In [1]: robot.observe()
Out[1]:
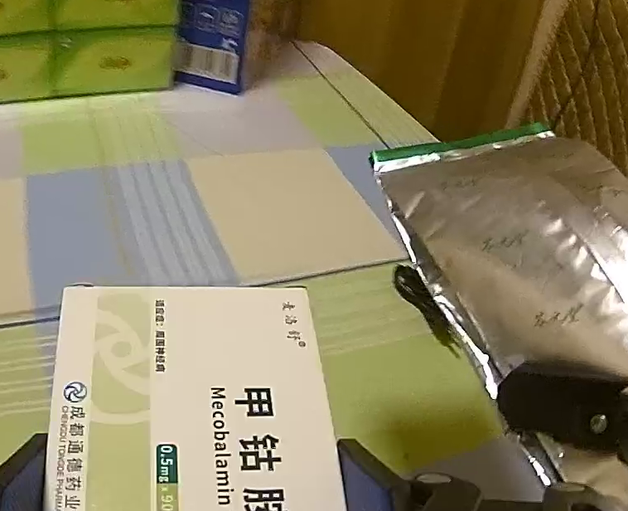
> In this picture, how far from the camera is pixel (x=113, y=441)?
It's about 11.4cm away.
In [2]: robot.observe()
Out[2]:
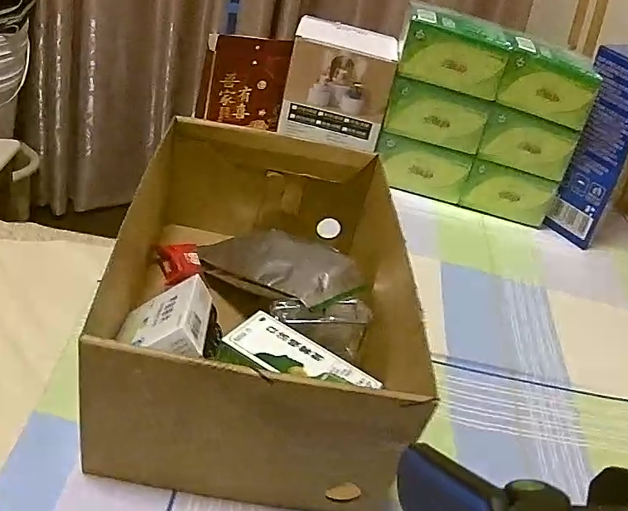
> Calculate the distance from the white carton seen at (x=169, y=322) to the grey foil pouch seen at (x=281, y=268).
Looks like 14.6cm.
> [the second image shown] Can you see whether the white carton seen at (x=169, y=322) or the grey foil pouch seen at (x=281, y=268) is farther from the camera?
The grey foil pouch is more distant.
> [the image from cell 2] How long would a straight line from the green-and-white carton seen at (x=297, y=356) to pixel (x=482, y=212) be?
That's roughly 49.6cm.
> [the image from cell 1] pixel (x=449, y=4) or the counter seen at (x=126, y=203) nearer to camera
The counter seen at (x=126, y=203) is the nearer one.
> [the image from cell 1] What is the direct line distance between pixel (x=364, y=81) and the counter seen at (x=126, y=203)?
My estimate is 41.2cm.
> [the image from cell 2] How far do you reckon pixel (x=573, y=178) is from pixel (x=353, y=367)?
53.4cm
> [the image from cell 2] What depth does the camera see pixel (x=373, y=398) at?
I'd say 34.7cm.
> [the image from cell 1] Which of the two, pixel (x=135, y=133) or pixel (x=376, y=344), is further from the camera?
Pixel (x=135, y=133) sits farther back.
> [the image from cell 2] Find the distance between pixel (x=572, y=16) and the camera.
Somewhere near 126.6cm.
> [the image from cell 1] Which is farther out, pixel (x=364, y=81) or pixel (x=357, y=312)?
Farther: pixel (x=364, y=81)
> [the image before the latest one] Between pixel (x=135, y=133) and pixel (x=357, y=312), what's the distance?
Somewhere around 29.0cm.
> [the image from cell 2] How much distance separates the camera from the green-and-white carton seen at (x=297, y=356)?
Roughly 45.3cm.
